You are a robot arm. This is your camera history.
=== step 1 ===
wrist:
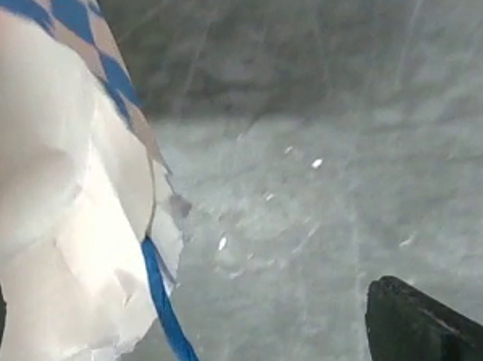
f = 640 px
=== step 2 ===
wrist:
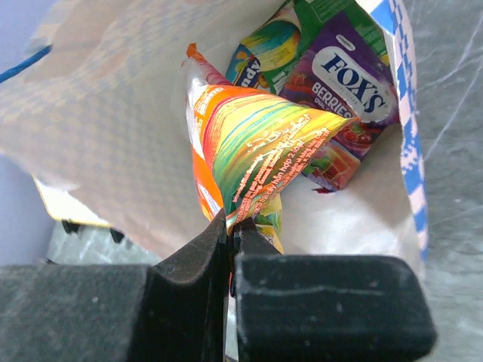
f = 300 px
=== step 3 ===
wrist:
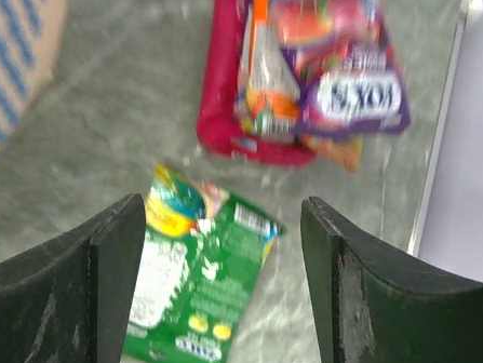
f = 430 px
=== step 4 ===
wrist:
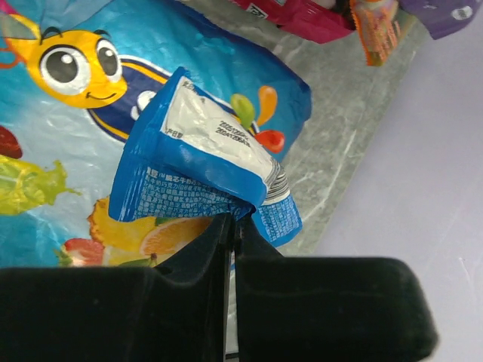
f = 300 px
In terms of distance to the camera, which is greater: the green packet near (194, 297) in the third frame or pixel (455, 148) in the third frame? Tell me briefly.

Probably pixel (455, 148) in the third frame.

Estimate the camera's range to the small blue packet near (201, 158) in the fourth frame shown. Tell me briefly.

11.4 cm or so.

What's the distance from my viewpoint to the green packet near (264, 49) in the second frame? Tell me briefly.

33.3 cm.

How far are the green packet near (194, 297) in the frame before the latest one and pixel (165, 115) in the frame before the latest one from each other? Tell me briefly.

17.2 cm

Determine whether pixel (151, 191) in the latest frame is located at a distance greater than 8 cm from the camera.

Yes

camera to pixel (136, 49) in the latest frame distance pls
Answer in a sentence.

That's 12.5 cm.

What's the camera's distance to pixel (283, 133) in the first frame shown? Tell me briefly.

Depth: 24.0 cm.

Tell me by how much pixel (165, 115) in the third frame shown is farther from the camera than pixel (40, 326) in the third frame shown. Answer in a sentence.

It's 34.0 cm deeper.

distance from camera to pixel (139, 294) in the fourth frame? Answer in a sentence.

It's 3.1 cm away.

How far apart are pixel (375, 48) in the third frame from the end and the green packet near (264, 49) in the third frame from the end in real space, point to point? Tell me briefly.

Just about 11.7 cm.

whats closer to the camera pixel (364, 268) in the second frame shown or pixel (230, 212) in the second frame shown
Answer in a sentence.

Pixel (364, 268) in the second frame shown is closest.

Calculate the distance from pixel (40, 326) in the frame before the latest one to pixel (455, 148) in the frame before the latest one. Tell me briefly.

Just about 57.9 cm.

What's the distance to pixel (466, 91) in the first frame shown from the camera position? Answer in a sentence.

It's roughly 21.1 cm from the lens.

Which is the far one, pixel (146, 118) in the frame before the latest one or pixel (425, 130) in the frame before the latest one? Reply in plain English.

Pixel (425, 130) in the frame before the latest one, by depth.

